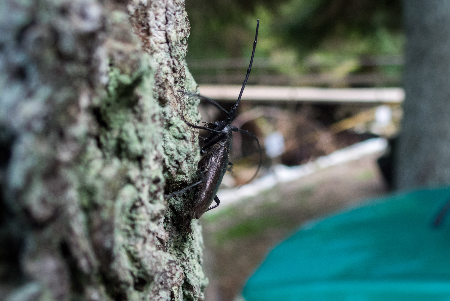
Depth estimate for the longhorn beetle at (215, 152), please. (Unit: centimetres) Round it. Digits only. 13
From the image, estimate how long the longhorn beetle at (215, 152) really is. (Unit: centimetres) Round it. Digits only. 5
